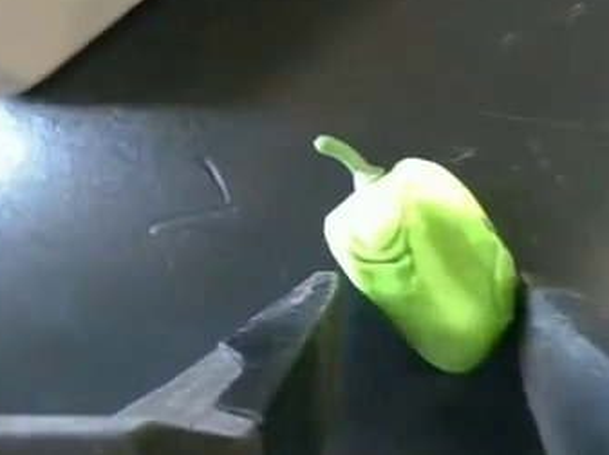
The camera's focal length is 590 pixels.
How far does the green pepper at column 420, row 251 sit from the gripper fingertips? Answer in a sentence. The distance separating the green pepper at column 420, row 251 from the fingertips is 0.018 m.
